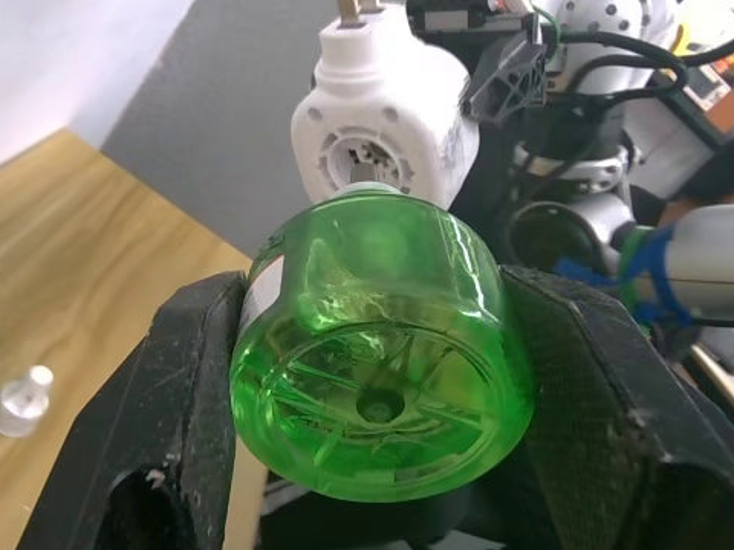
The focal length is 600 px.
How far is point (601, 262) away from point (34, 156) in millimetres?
455

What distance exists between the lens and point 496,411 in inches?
3.42

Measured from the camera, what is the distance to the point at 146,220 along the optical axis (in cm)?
55.1

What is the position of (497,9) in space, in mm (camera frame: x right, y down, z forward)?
(53, -108, 244)

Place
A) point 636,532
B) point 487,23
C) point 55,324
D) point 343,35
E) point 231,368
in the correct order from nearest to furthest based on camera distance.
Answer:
1. point 636,532
2. point 231,368
3. point 343,35
4. point 487,23
5. point 55,324

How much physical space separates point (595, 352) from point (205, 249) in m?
0.549

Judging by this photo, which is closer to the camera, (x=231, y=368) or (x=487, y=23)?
(x=231, y=368)

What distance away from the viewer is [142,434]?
0.061 meters

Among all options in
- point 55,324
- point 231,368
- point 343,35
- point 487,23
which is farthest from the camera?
point 55,324

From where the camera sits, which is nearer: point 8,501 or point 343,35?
point 343,35

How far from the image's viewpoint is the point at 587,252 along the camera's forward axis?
1.139 feet

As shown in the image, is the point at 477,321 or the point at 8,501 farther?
the point at 8,501

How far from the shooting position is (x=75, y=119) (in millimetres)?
582

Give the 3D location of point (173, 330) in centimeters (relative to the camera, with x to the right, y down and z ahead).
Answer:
(-2.5, 0.7, 7.5)

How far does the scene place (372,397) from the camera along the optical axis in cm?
8.8

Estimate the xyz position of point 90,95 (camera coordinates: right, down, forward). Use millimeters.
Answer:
(-273, -178, 569)

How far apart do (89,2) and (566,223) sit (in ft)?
1.142

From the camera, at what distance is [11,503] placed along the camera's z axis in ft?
0.963

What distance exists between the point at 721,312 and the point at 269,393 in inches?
12.13

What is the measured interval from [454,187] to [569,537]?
0.423ft

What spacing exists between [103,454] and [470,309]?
46 millimetres

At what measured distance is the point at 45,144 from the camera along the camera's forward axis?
1.712ft

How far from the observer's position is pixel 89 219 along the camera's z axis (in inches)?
19.44
